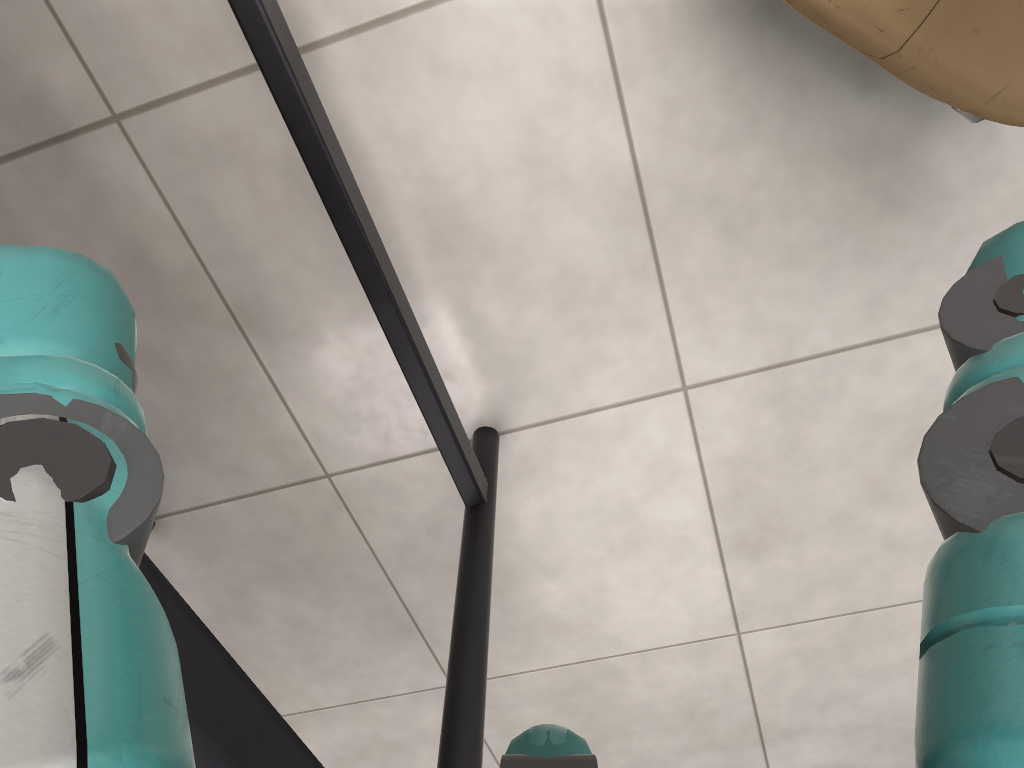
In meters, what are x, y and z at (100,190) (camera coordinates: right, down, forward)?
(-0.538, -0.253, 0.919)

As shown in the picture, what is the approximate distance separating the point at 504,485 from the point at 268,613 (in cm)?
56.9

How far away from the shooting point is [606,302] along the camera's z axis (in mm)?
994

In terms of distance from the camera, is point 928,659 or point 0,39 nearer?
point 928,659

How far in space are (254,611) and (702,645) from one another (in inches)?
34.77

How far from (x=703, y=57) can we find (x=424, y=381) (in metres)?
0.503

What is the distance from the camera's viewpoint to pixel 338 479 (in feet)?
3.873

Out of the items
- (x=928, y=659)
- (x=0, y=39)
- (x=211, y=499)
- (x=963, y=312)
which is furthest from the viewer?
(x=211, y=499)

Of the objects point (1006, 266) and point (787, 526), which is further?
point (787, 526)

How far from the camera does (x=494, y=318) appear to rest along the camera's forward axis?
101.1 cm

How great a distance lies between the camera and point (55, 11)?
806 mm

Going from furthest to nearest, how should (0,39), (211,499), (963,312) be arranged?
(211,499) > (0,39) > (963,312)

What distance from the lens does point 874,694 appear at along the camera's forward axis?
1.475 m

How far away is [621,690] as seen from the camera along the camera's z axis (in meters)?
1.483

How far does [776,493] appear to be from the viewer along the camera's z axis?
118.0 cm

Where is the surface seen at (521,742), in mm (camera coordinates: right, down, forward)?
(2, 83, 162)

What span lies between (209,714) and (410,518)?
91.7cm

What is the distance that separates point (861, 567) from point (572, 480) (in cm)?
56.7

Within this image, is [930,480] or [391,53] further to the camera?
[391,53]

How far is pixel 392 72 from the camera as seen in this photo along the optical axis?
83.5cm

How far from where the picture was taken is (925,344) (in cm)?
102.2

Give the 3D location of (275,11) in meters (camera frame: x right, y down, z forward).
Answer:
(-0.224, -0.353, 0.667)

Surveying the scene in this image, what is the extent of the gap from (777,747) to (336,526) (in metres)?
1.128
